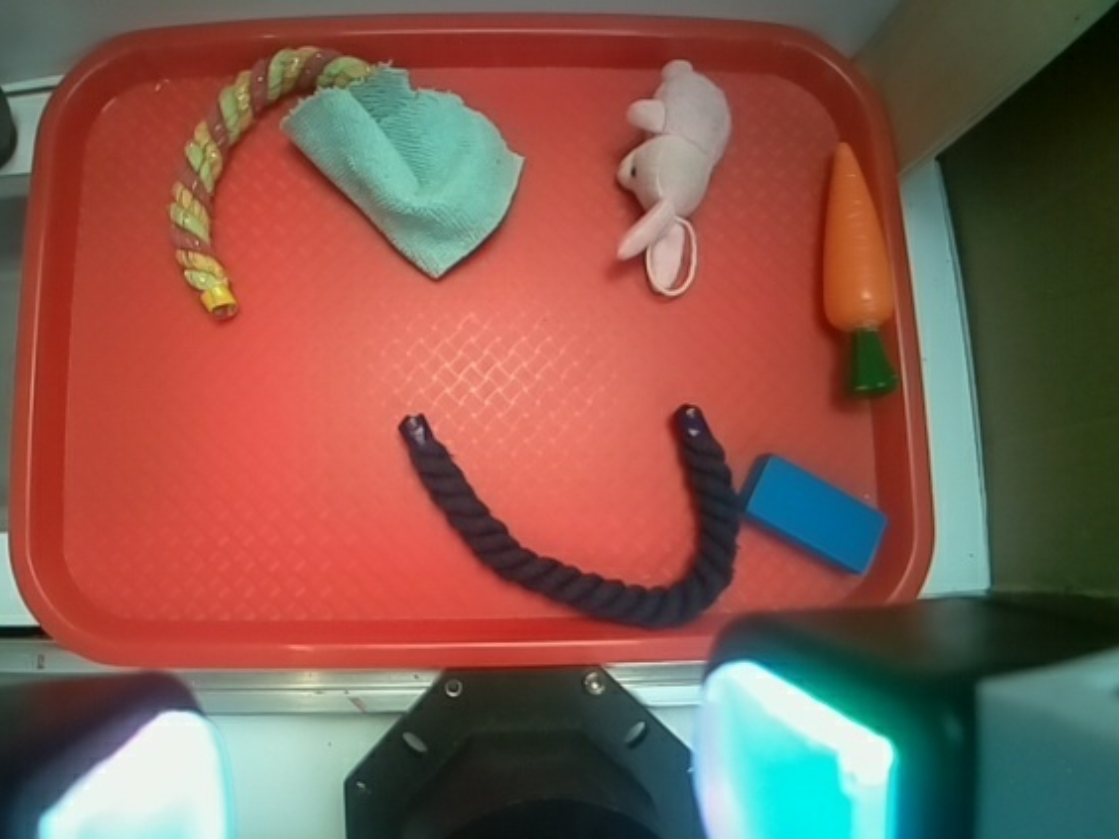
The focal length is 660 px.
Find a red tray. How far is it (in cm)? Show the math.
Location: (463, 594)
Endpoints: (18, 342), (915, 342)
Size in the image = 915 − 18 = 897 px
Physical size ≈ 40.5 cm
Distance from the camera = focal length × physical size / size in the image = 660 × 40.5 / 897 = 29.8 cm
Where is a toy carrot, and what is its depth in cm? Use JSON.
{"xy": [854, 264], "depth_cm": 28.7}
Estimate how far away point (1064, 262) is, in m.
0.251
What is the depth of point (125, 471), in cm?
29.1
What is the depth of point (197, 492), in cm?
29.1
